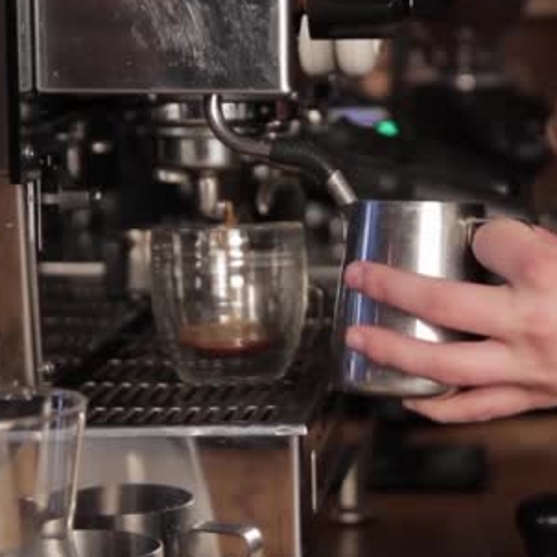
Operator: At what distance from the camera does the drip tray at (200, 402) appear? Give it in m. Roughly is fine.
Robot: approximately 1.3 meters
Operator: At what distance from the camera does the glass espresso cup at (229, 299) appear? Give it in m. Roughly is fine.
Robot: approximately 1.4 meters
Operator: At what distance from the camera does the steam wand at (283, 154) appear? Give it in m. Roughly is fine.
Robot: approximately 1.3 meters
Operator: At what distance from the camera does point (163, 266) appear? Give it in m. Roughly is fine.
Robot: approximately 1.4 meters
